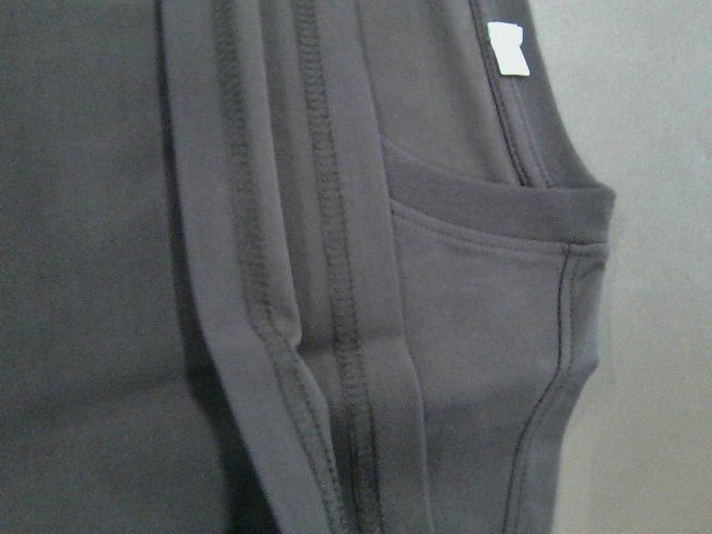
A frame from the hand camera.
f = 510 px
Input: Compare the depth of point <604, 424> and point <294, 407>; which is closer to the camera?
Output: Point <294, 407>
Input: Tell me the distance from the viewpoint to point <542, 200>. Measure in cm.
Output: 16.9 cm
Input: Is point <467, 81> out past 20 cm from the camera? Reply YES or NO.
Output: NO
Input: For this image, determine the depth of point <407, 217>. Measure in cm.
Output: 16.2 cm
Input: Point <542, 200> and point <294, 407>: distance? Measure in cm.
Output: 10.2 cm
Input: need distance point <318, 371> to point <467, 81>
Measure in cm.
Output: 10.6 cm
